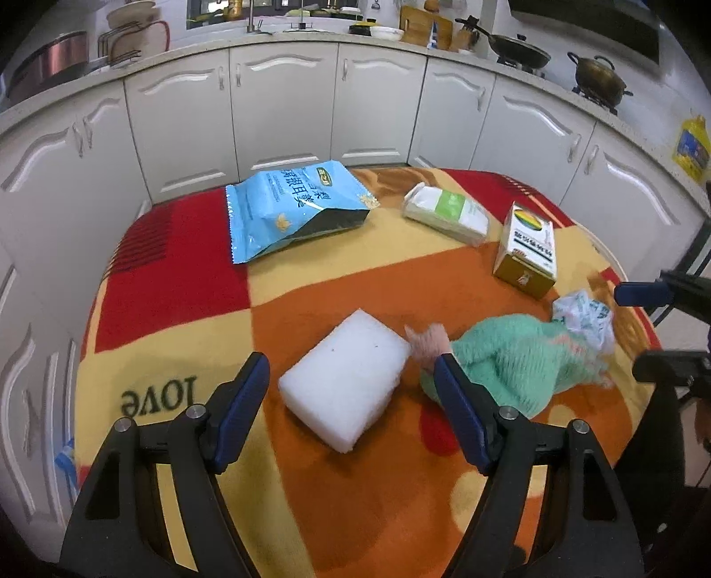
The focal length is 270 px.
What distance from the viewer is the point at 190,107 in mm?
778

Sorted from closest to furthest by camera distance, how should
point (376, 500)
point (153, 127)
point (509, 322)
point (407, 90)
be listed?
point (376, 500), point (509, 322), point (153, 127), point (407, 90)

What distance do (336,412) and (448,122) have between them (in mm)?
1330

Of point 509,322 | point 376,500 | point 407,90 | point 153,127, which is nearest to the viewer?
point 376,500

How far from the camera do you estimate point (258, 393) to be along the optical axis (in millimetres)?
96

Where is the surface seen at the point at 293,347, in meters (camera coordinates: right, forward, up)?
(-0.033, 0.152, -0.032)

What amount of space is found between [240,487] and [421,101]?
1.553m

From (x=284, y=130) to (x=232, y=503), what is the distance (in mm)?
1288

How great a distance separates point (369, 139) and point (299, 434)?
1.415 meters

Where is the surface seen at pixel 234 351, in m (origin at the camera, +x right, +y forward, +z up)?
(-0.068, 0.146, -0.035)

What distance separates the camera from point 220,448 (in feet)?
0.203

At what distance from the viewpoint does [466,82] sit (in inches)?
32.67

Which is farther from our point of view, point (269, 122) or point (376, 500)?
point (269, 122)

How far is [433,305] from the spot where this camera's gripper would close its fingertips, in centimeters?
7.7

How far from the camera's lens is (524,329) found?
122mm

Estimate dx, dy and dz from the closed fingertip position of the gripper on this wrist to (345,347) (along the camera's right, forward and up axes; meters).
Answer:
(-0.003, -0.010, 0.010)

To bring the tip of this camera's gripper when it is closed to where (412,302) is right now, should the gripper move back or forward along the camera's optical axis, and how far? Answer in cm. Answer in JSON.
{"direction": "forward", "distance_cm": 4.9}

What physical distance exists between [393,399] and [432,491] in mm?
55

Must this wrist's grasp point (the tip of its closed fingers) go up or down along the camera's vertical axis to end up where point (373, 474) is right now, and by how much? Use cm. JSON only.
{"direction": "down", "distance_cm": 5.3}

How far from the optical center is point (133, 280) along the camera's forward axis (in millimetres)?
169

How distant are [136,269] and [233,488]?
7.30 inches

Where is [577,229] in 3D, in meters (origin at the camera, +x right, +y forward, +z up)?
(0.332, 0.293, 0.090)

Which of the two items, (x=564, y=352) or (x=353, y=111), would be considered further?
(x=353, y=111)

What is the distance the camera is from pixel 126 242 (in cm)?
19.6

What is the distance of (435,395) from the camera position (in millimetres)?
127

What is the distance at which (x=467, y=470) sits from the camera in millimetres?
109

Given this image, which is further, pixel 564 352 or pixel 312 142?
pixel 312 142
